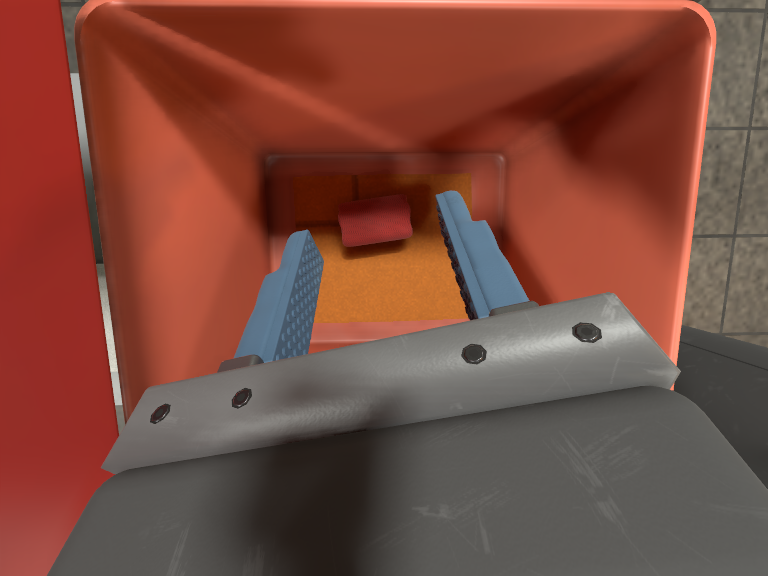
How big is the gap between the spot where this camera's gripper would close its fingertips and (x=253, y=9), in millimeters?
129

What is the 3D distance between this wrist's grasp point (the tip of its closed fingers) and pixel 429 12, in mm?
118

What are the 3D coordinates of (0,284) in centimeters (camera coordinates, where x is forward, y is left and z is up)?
(11.3, 13.5, 0.1)

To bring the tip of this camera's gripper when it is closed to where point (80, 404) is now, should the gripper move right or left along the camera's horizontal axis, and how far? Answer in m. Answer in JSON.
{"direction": "left", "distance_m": 0.131}

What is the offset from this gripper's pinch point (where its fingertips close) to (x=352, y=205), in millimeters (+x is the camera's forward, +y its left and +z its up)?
(237, 34, 73)

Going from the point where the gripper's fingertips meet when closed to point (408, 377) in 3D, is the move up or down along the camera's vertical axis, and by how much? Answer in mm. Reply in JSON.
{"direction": "down", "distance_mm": 45}

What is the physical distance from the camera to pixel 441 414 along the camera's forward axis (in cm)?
5.6

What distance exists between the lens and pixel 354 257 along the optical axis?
43.9 cm

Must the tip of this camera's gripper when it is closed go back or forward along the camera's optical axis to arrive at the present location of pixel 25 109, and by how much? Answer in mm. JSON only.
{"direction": "back", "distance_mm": 30}

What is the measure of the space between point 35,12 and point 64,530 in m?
0.21

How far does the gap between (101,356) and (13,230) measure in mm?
65

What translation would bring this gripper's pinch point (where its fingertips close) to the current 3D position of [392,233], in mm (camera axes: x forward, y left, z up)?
(235, -14, 38)

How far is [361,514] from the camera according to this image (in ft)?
0.15

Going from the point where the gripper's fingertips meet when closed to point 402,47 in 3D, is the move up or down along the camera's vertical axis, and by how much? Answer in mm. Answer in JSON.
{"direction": "up", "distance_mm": 118}

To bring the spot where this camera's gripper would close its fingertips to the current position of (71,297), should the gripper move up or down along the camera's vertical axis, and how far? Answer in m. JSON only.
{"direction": "down", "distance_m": 0.032}

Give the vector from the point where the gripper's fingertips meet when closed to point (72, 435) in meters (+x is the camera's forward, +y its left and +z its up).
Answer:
(-0.013, 0.131, -0.091)

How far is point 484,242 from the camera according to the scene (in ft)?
0.35

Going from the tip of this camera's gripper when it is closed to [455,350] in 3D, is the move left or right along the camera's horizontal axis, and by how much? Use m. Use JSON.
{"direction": "right", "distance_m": 0.018}

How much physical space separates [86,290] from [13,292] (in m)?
0.03

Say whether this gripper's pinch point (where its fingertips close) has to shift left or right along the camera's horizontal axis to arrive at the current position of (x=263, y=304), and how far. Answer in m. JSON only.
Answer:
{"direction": "left", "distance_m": 0.039}
